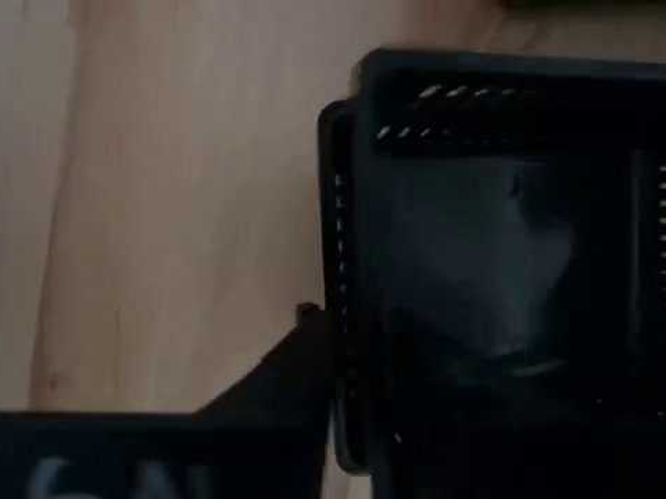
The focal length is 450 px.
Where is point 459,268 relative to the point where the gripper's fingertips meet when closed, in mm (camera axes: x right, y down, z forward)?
(40, -13, 64)

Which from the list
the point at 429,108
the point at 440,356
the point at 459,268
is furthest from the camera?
the point at 459,268

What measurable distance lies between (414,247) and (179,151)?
0.102m

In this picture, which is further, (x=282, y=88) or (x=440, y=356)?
(x=282, y=88)

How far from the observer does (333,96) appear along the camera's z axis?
0.188 meters

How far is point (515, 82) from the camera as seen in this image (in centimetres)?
10.0

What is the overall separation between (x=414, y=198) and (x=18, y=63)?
0.165m

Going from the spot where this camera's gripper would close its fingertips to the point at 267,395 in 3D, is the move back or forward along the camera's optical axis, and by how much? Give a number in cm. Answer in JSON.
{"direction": "back", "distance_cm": 4.7}

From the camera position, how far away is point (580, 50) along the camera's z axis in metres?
0.197

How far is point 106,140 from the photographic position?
181mm

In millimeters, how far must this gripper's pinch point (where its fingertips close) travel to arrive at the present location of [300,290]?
85

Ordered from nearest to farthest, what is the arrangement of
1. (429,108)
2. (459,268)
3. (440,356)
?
(440,356)
(429,108)
(459,268)

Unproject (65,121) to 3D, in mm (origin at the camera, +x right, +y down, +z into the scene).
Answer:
(-108, -52, 179)

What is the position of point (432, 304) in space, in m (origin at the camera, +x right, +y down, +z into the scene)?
(0.038, 0.021, 0.171)

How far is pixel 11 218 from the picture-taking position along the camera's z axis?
178 mm

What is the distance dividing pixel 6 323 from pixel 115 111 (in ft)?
0.320

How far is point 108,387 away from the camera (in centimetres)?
18.5

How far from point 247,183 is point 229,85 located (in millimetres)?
41

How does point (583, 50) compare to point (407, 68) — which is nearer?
point (407, 68)

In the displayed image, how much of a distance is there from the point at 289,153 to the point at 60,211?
9.6cm

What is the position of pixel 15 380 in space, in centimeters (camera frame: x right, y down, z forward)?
(-13.1, 5.4, 18.1)

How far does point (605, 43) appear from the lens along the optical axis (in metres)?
0.198

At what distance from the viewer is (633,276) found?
0.606ft

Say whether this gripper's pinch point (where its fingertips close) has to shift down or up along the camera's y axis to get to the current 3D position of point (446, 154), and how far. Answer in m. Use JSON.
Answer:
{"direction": "up", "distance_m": 0.054}

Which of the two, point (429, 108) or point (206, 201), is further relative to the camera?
point (206, 201)

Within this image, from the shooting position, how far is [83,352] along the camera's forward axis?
0.184 metres
